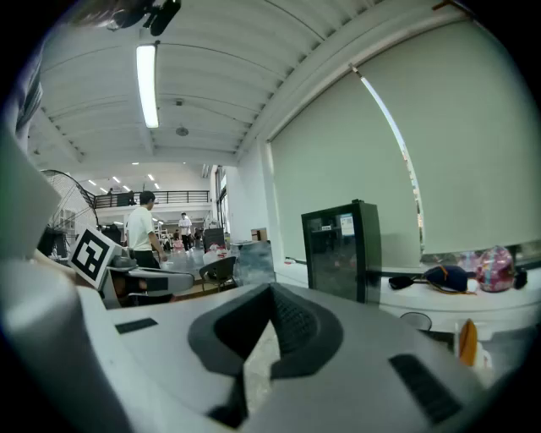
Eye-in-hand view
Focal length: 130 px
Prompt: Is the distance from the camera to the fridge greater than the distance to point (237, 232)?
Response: No

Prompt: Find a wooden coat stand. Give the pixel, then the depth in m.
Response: I don't see a wooden coat stand.

